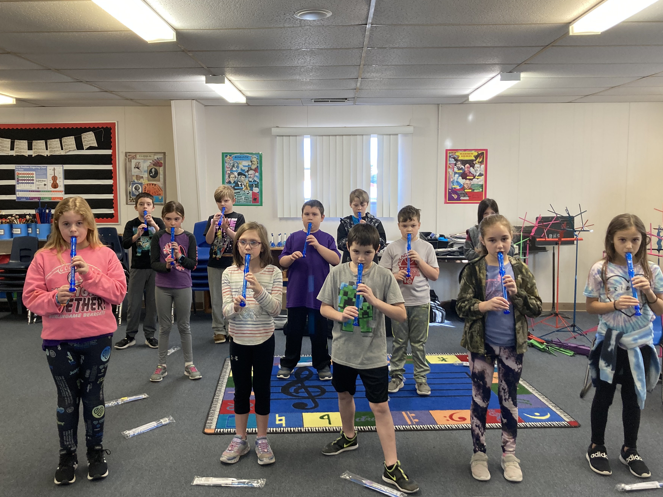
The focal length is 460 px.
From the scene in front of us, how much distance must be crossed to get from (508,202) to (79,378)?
16.9ft

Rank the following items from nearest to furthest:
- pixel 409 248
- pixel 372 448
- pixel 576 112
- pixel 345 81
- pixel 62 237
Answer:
pixel 62 237 → pixel 372 448 → pixel 409 248 → pixel 345 81 → pixel 576 112

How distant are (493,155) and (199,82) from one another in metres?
3.63

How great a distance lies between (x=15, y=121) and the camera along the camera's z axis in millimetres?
5697

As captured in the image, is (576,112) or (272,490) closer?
(272,490)

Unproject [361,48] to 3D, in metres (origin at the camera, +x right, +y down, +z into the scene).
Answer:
(0.22, -1.50, 3.41)

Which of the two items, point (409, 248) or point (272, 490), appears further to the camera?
point (409, 248)

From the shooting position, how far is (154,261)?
350 centimetres

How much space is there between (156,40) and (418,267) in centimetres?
236

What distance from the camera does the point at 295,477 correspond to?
2.32 m

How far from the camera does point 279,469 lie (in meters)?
2.38

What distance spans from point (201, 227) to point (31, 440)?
3119mm

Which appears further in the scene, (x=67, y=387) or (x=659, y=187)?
(x=659, y=187)

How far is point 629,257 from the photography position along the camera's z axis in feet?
7.46

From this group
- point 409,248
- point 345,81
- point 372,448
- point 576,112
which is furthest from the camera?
point 576,112

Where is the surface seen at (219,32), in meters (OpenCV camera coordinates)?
(-0.75, -1.44, 2.99)

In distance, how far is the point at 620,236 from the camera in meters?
2.32

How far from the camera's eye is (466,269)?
2.37 metres

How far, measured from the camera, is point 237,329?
92.7 inches

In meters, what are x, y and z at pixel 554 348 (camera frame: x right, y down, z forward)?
(2.04, 0.92, 4.34)

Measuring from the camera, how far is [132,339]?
4.37 meters

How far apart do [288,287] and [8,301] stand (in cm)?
441

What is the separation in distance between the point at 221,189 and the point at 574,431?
10.1 feet
